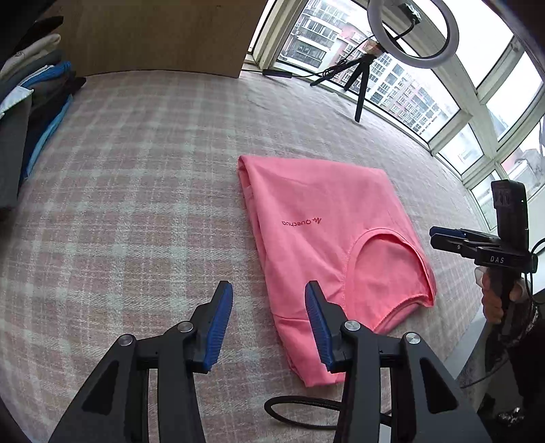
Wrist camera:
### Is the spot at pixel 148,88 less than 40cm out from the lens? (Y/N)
Y

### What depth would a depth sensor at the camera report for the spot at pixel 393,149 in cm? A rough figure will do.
47cm

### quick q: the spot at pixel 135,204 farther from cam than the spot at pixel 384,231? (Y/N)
N

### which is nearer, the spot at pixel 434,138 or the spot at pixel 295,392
The spot at pixel 295,392

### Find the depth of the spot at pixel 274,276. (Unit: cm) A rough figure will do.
16cm

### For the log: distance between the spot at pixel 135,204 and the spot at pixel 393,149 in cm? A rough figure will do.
60cm

